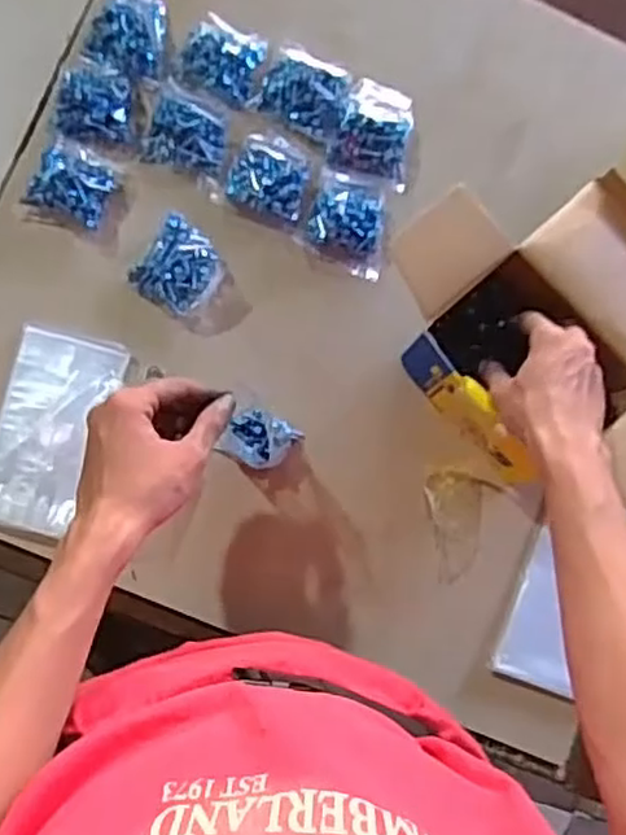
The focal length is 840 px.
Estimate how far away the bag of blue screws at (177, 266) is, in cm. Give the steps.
Edge pixels: (200, 230), (151, 303)
Actual size ≈ 7.0 cm
Size in the image = √((200 - 151)² + (303 - 230)²) = 88 px
Distance from the camera = focal length · actual size / size in the image = 840 · 7.0 / 88 = 66.8 cm
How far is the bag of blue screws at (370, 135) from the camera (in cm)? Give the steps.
Edge pixels: (394, 89), (362, 176)
Actual size ≈ 7.6 cm
Size in the image = √((394 - 362)² + (176 - 89)²) = 93 px
Distance from the camera = focal length · actual size / size in the image = 840 · 7.6 / 93 = 68.6 cm
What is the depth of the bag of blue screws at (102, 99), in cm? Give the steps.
Edge pixels: (94, 61), (94, 147)
Actual size ≈ 6.8 cm
Size in the image = 147 - 61 = 86 px
Distance from the camera = focal length · actual size / size in the image = 840 · 6.8 / 86 = 66.4 cm
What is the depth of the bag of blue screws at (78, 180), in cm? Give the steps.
Edge pixels: (39, 159), (121, 199)
Actual size ≈ 7.1 cm
Size in the image = √((121 - 39)² + (199 - 159)²) = 91 px
Distance from the camera = focal length · actual size / size in the image = 840 · 7.1 / 91 = 65.5 cm
